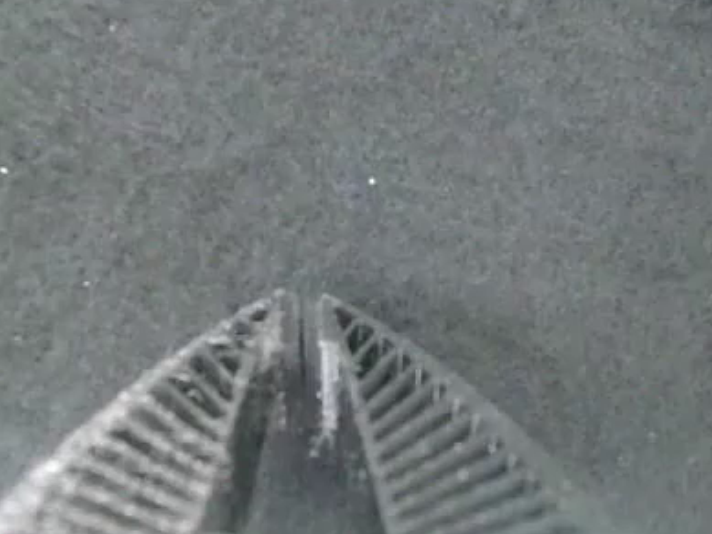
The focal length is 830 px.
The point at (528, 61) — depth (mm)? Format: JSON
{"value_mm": 146}
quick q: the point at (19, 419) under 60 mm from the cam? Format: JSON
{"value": false}
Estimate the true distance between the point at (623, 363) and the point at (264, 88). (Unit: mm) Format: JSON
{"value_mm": 79}
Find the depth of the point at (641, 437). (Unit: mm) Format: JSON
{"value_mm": 149}
